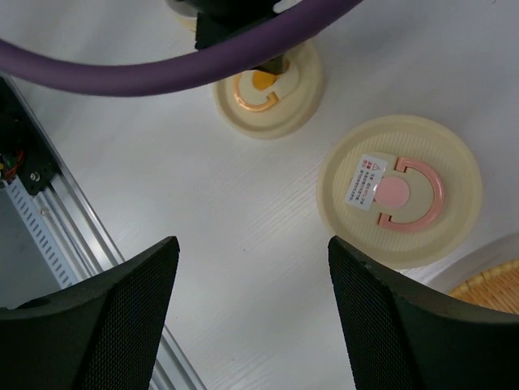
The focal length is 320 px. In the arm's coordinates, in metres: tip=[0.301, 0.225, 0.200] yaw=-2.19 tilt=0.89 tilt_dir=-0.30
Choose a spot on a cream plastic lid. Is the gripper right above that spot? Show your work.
Cream plastic lid: at (397, 140)
Spot straight below the gripper: (319, 211)
Error right in the image ≈ 0.068 m
Error up in the image ≈ 0.061 m
Image right, in the arm's axes = (cos(yaw), sin(yaw)) = (cos(-2.19), sin(-2.19)) = (-0.580, -0.814)
Image up, in the arm's axes = (-sin(yaw), cos(yaw)) = (0.814, -0.580)
Move = error right · image right + error up · image up = 0.068 · (-0.580, -0.814) + 0.061 · (0.814, -0.580) = (0.010, -0.091) m
Target = tip + move = (0.301, 0.225) + (0.010, -0.091) = (0.311, 0.134) m
Length of the move = √(0.010² + (-0.091)²) = 0.092 m
Lined up (within 0.02 m)? 0.092 ≥ 0.02, so no
